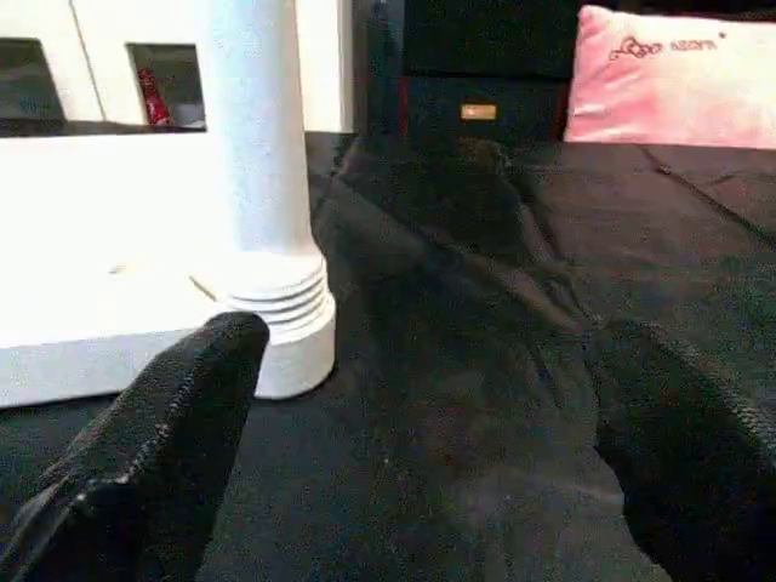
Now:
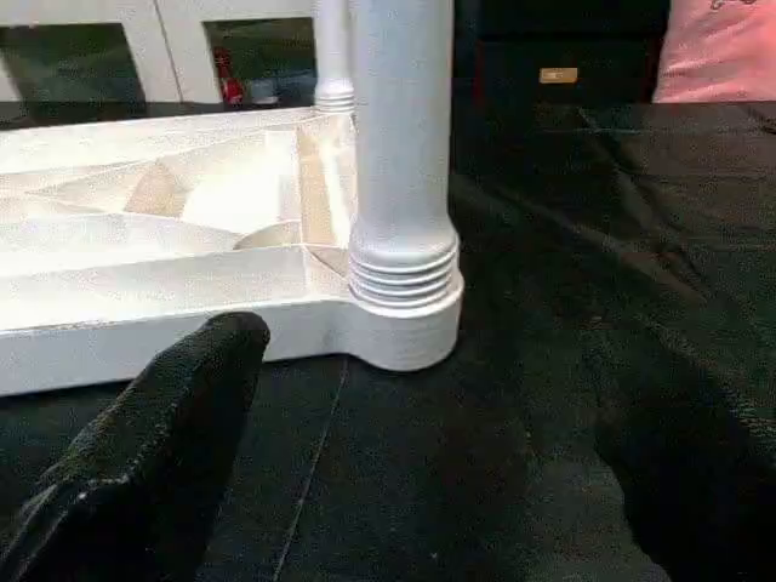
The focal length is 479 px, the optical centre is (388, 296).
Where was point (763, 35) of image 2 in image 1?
[655, 85]
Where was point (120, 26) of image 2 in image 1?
[38, 42]
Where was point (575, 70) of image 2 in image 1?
[493, 108]
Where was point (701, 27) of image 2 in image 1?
[602, 75]
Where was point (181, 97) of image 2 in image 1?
[104, 117]
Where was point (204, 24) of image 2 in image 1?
[128, 46]
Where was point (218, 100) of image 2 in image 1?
[143, 121]
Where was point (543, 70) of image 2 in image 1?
[464, 107]
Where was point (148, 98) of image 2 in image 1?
[68, 116]
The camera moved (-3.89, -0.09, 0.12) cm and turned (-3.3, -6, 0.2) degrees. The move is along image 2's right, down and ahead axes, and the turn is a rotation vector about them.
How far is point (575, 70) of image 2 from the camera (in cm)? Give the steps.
In image 1: (493, 108)
Lens distortion: small
Corrected for the turn = (493, 108) rotated by (3.3, 6, -0.2) degrees = (550, 69)
Shift in x = 550 - 575 = -25 px
Pixels from centre = 550 - 388 = 162 px
Depth = (focal length * move right - pixels from centre * move ahead) / shift = (479 * (-3.89) - 162 * 0.12) / (-25) = (-1863.31 - 19.44) / (-25) = -1882.75 / (-25) = 75.3 cm
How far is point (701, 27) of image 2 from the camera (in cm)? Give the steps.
In image 1: (602, 75)
Lens distortion: small
Corrected for the turn = (602, 75) rotated by (3.3, 6, -0.2) degrees = (672, 26)
Shift in x = 672 - 701 = -29 px
Pixels from centre = 672 - 388 = 284 px
Depth = (focal length * move right - pixels from centre * move ahead) / shift = (479 * (-3.89) - 284 * 0.12) / (-29) = (-1863.31 - 34.08) / (-29) = -1897.39 / (-29) = 65.4 cm
